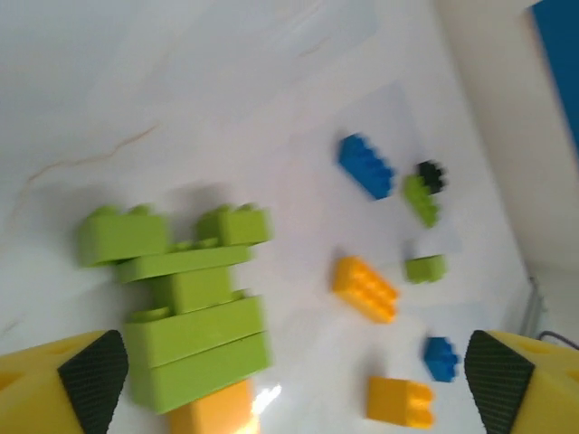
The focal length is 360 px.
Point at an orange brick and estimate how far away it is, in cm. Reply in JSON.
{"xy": [358, 285], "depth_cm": 27.9}
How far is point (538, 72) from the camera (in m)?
0.613
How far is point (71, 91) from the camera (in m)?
0.181
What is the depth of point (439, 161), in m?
0.504
